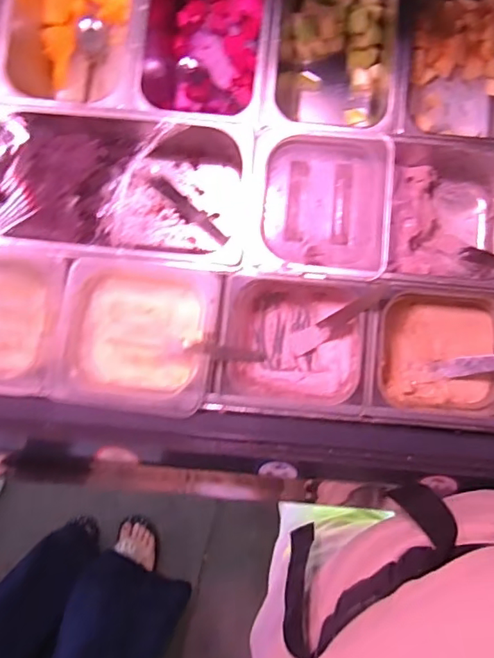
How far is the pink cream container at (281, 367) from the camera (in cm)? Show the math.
Edge pixels: (223, 339), (366, 339)
Physical size: about 17.4 cm
Apparent size = 366 - 223 = 143 px
Focal length: about 510 px
Distance from the camera = focal length * physical size / apparent size = 510 * 17.4 / 143 = 62.1 cm
